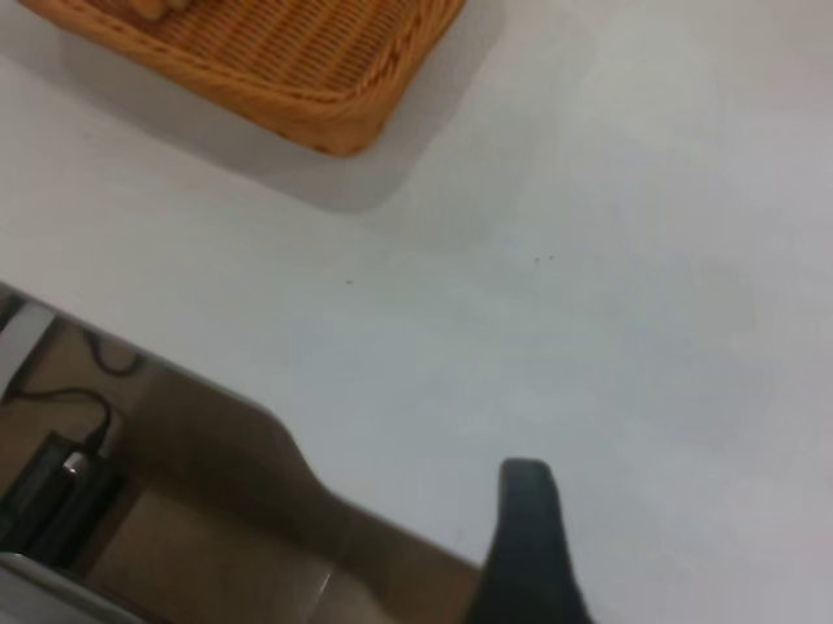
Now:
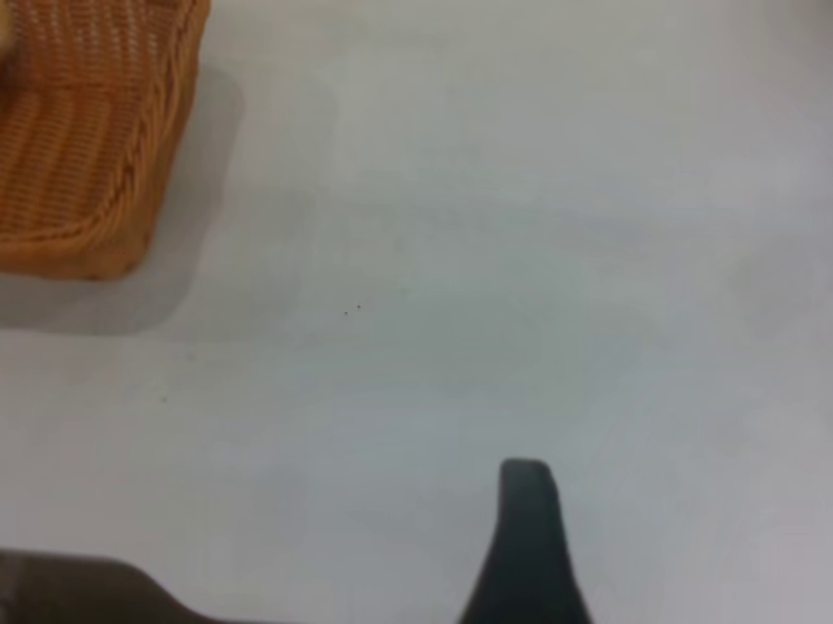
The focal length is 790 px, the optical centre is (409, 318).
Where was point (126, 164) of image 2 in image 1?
[393, 50]
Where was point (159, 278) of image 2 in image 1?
[376, 169]
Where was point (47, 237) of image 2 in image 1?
[304, 97]
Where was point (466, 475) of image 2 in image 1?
[608, 452]
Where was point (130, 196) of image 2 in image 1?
[388, 82]
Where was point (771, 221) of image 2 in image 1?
out of view
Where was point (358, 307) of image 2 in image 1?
[553, 256]
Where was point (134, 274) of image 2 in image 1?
[356, 158]
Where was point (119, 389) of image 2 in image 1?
[312, 259]
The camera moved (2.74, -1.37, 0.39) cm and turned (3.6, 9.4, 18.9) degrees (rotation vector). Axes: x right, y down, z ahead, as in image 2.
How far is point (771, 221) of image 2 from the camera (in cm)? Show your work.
Match in image 1: out of view, so can't triangulate
Estimated depth ≈ 50.3 cm
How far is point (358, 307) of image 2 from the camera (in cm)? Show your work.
Match in image 1: (553, 256)
Lens distortion: small
Without the rotation = (553, 256) rotated by (-3.6, -9.4, -18.9) degrees = (405, 284)
Disparity in x = 405 − 358 = 47 px
Pixels from centre = 405 − 409 = -4 px
Depth = (focal length × move right − pixels from centre × move ahead) / disparity = (790 × 2.74 − (-4) × 0.39) / 47 = (2164.6 − (-1.56)) / 47 = 2166.16 / 47 = 46.1 cm
